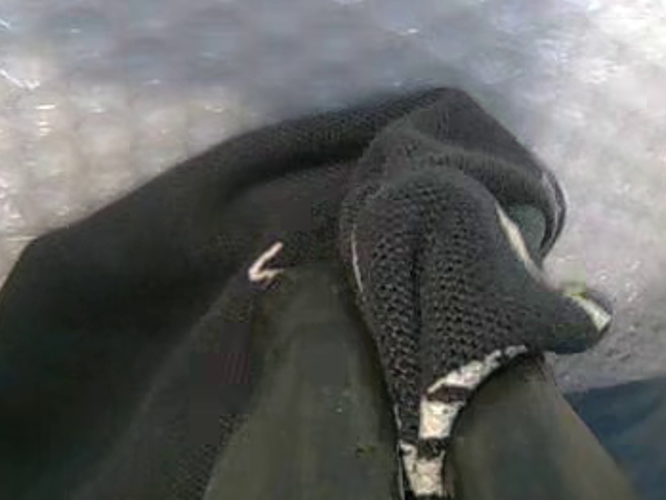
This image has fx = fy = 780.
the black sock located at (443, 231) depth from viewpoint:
2.6 inches.
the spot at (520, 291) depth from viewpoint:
2.5 inches.
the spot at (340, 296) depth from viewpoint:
2.7 inches.
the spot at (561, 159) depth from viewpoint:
5.5 inches.
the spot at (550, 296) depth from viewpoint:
2.6 inches.
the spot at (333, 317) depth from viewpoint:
2.6 inches.
